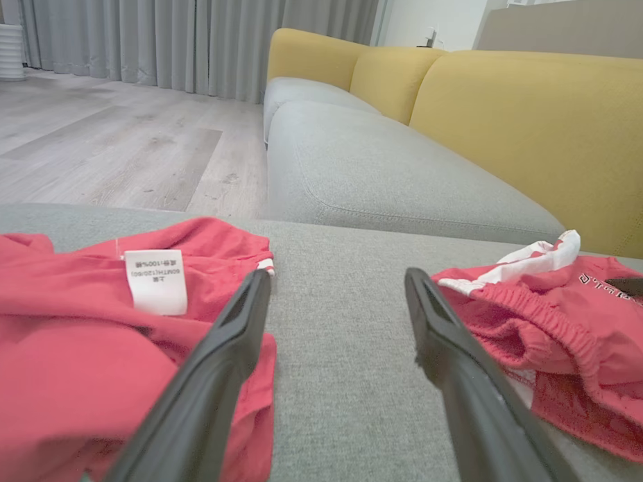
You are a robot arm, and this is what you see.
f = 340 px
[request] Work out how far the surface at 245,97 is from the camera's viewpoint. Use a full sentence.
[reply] The camera sees the surface at 245,97 at a depth of 130.1 in.
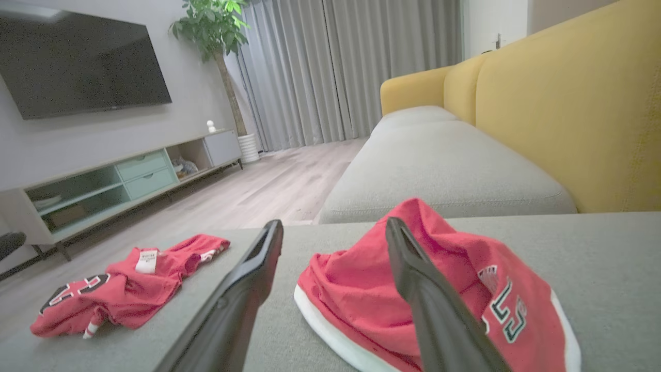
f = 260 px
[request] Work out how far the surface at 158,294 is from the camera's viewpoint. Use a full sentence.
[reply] The camera sees the surface at 158,294 at a depth of 13.2 in.
